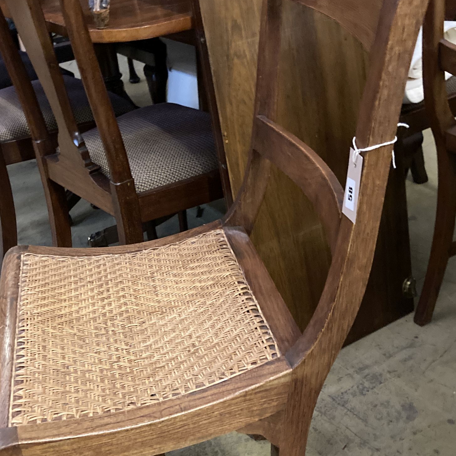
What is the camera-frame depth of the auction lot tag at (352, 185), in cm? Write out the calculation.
Opposite edges: (356, 149), (348, 218)
Real span across the line of sight ≈ 8.2 cm
Span in the image = √((356 - 348)² + (218 - 149)²) = 69 px
Focal length ≈ 640 px
Distance = focal length · real span / span in the image = 640 · 8.2 / 69 = 76.1 cm
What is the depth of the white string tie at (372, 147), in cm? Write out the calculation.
Opposite edges: (353, 162), (407, 124)
Real span across the line of sight ≈ 7.4 cm
Span in the image = √((407 - 353)² + (162 - 124)²) = 66 px
Distance = focal length · real span / span in the image = 640 · 7.4 / 66 = 71.8 cm
